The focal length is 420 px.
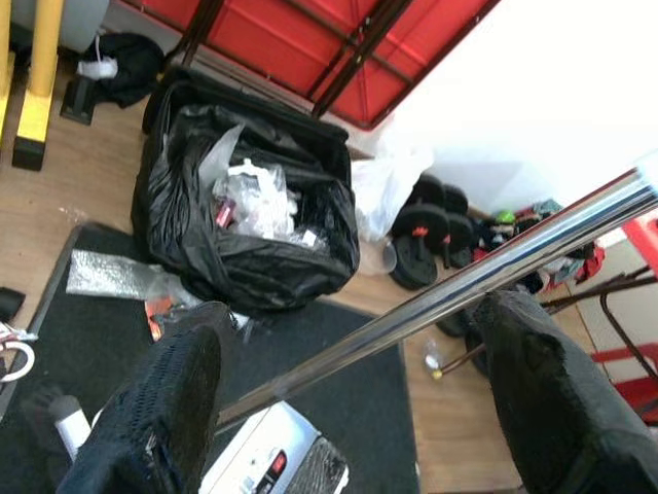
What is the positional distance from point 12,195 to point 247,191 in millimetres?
466

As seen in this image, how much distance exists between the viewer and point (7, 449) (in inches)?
25.50

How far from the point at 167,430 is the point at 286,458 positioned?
0.936 meters

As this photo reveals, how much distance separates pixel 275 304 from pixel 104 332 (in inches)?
13.81

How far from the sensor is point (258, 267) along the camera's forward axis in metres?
0.914

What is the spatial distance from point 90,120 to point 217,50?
1.239 feet

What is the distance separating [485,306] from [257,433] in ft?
2.944

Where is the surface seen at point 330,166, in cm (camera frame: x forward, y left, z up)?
(114.6, 0.8, 21.2)

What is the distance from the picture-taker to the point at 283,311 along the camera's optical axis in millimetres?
1019

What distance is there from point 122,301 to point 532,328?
2.991 feet

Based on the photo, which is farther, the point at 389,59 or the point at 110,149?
the point at 389,59

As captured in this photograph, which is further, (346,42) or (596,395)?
(346,42)

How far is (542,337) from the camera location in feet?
0.258

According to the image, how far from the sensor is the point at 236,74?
1174 millimetres

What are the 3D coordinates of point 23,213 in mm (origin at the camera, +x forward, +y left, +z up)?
(825, 619, 59)

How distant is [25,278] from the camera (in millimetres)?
769

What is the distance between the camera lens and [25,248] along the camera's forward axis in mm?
795

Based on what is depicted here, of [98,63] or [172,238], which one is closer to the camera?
[172,238]

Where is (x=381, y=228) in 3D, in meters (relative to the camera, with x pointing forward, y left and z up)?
(1.450, -0.168, 0.050)

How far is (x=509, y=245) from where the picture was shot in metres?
0.146

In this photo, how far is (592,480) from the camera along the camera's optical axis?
6.2cm

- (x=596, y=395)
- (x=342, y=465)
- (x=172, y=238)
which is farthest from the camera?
(x=342, y=465)

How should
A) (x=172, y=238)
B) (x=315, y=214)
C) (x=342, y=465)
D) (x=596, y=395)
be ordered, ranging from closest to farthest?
(x=596, y=395) → (x=172, y=238) → (x=342, y=465) → (x=315, y=214)
